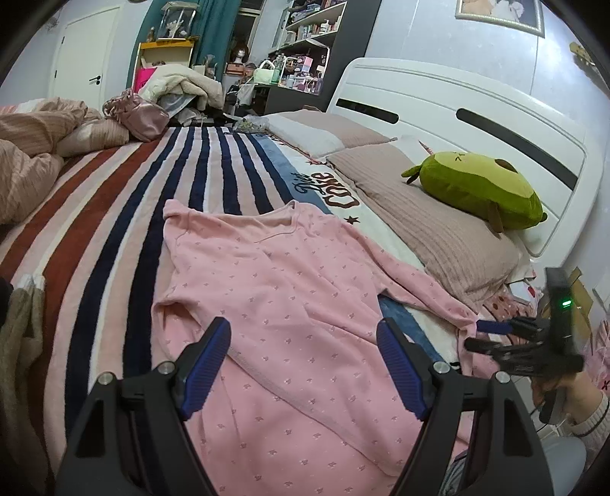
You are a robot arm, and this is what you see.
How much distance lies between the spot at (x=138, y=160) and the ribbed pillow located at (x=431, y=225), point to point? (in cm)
79.6 cm.
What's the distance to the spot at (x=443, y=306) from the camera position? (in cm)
30.2 cm.
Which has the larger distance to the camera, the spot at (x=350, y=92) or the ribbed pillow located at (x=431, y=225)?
The spot at (x=350, y=92).
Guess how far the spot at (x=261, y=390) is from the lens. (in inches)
7.1 in.
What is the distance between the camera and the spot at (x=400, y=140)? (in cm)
81.4 cm.
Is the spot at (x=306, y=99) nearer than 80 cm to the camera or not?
No.
